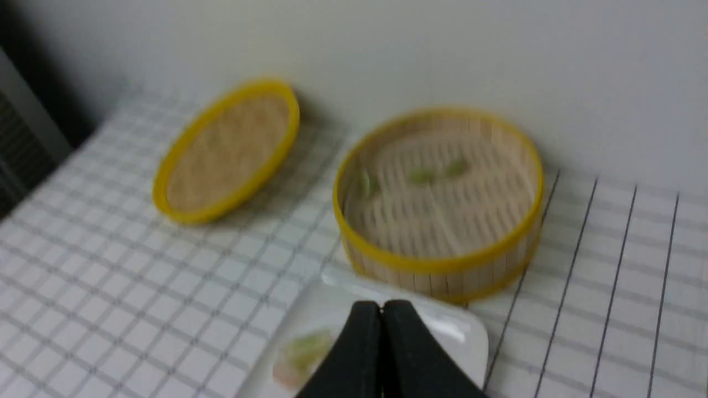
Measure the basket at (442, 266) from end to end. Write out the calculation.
True size ≈ 26.3 cm
Endpoints: (337, 173), (541, 226)
Size in the image = √((541 − 337)² + (226 − 173)²) = 211 px
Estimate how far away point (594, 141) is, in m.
0.634
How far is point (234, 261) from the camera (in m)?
0.690
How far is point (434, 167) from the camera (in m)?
0.690
